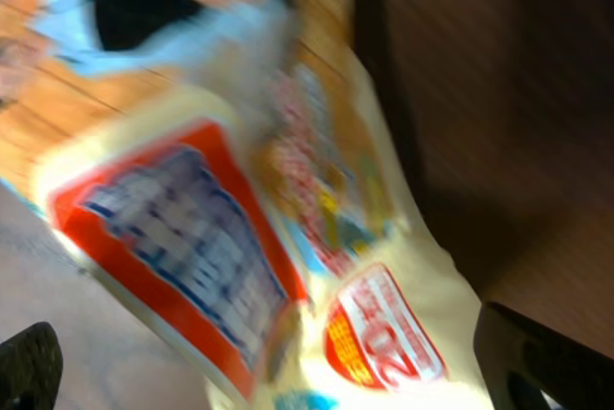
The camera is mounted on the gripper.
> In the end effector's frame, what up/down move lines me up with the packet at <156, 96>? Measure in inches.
Go 2.1 in up.
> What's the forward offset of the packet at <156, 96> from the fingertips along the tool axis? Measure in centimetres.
About 2.7 cm.
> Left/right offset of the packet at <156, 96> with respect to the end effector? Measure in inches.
Close to 0.9 in left.
